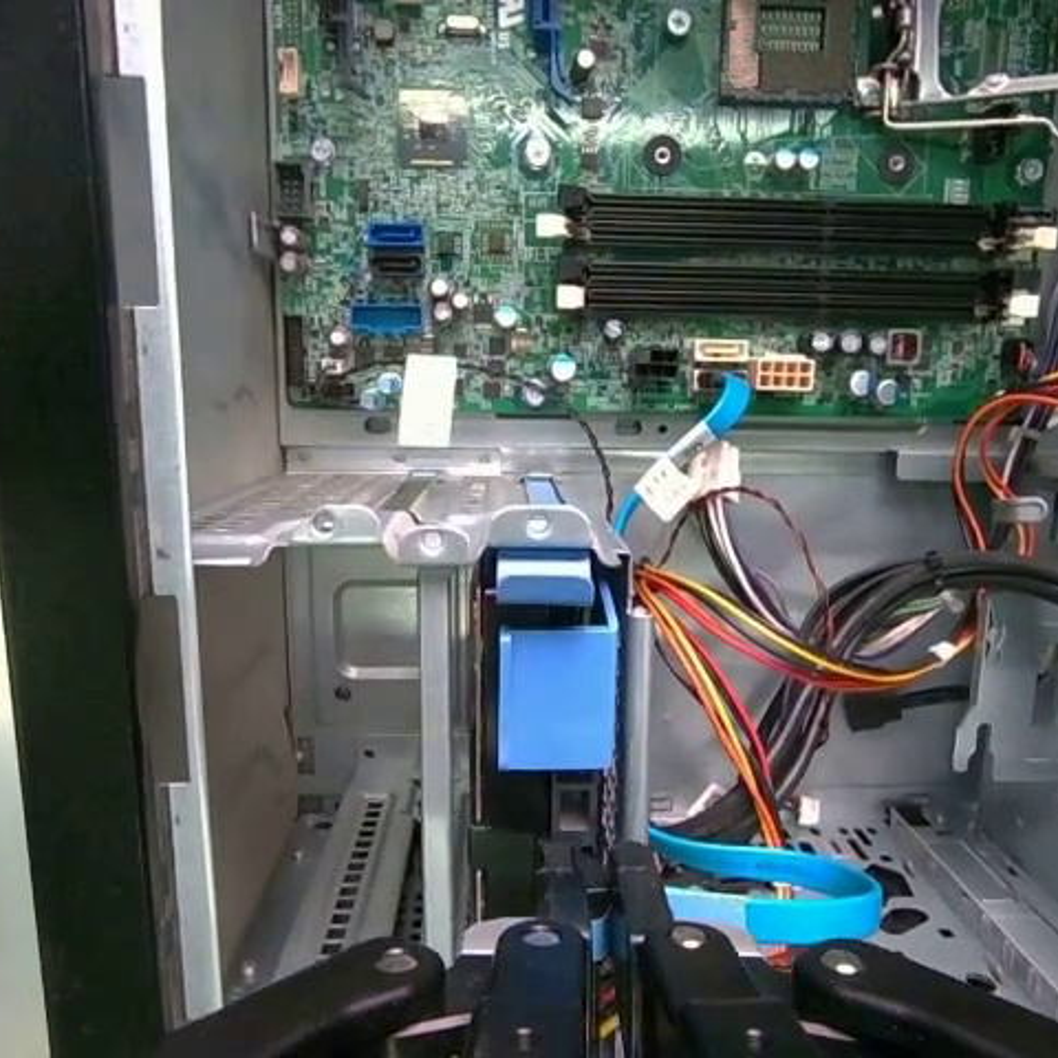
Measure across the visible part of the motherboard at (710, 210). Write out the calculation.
Physical size ≈ 23.6 cm
Edge pixels: (276, 210), (1043, 210)
Size in pixels = 1043 - 276 = 767 px
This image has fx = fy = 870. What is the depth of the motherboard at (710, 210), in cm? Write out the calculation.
Distance = focal length * physical size / size in pixels = 870 * 23.6 / 767 = 26.8 cm
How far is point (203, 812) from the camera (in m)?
0.146
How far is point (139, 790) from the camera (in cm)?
13.8
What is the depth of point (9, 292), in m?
0.123
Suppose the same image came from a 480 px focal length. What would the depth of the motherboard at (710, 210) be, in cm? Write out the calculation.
Distance = focal length * physical size / size in pixels = 480 * 23.6 / 767 = 14.8 cm
